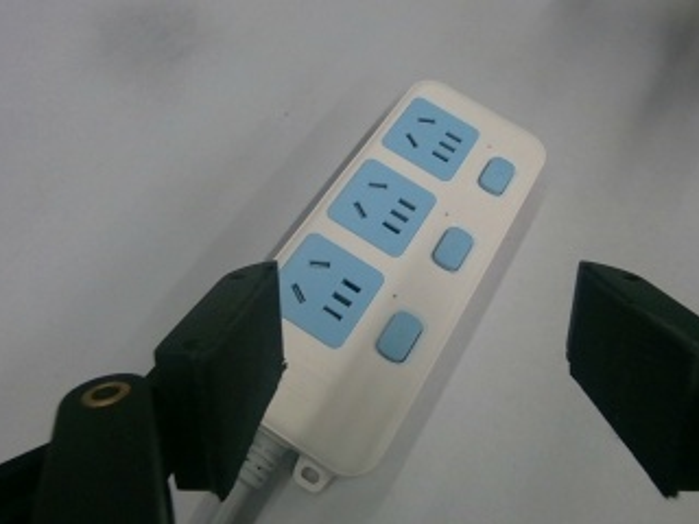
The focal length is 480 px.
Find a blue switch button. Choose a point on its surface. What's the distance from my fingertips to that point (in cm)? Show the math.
Where the fingertips would meet: at (424, 293), depth: about 11.4 cm
Blue switch button: at (403, 332), depth: about 17.3 cm
Forward = object depth - fingertip depth = 17.3 - 11.4 = 5.9 cm
Right of the fingertips: about -0.3 cm
Down from the fingertips: about 1.8 cm
Straight-line distance = sqrt(forward^2 + right^2 + down^2) = sqrt(5.9^2 + (-0.3)^2 + 1.8^2) = 6.2 cm
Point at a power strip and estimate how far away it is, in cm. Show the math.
Position in the image: (385, 256)
Opposite edges: (291, 238), (452, 330)
Size in the image = sqrt((452 - 291)^2 + (330 - 238)^2) = 185 px
True size: about 7.1 cm
Distance from the camera = focal length * true size / size in the image = 480 * 7.1 / 185 = 18.4 cm
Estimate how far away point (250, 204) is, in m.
0.218
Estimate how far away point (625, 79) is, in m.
0.281
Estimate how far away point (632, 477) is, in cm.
19.2
